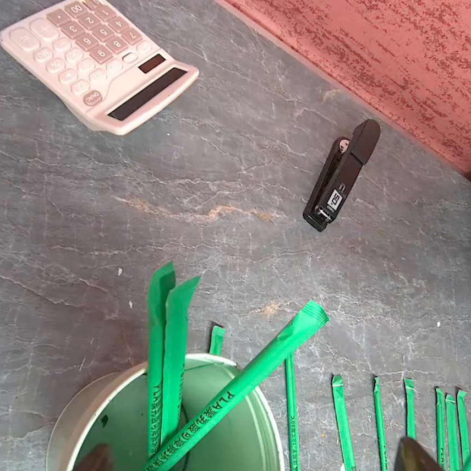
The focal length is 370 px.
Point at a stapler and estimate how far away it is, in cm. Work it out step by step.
Position in the image: (342, 175)
Edge pixels: (310, 224), (368, 119)
Size in the image = √((368 - 310)² + (224 - 119)²) = 120 px
Physical size ≈ 15.0 cm
Depth = focal length × physical size / size in the image = 370 × 15.0 / 120 = 46.2 cm
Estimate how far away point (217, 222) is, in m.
0.39
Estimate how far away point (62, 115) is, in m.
0.34
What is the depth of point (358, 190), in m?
0.52
